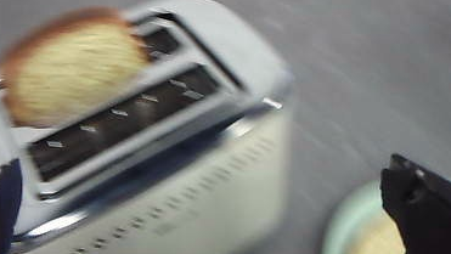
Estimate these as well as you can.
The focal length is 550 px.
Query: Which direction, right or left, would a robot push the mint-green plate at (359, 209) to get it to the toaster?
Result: left
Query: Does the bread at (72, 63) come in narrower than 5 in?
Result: yes
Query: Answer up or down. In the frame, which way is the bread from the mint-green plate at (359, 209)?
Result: up
